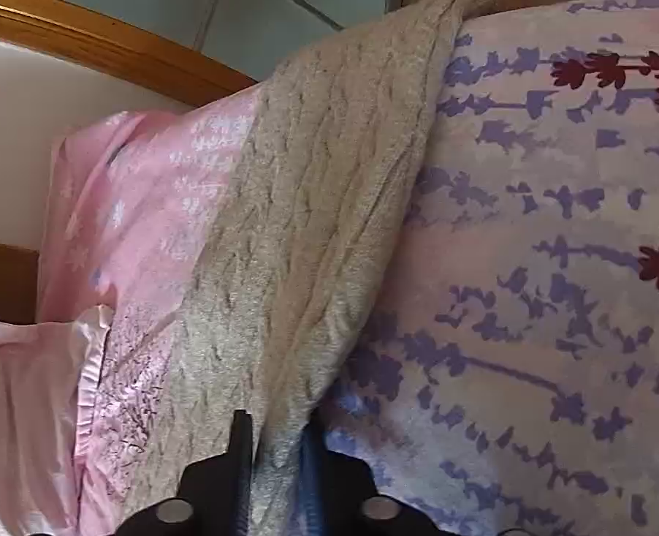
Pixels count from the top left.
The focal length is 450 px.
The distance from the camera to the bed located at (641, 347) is 6.9 centimeters.
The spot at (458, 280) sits 10.2 centimeters from the camera.
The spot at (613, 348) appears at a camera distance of 7.3 centimeters.
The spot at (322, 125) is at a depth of 14.0 centimeters.
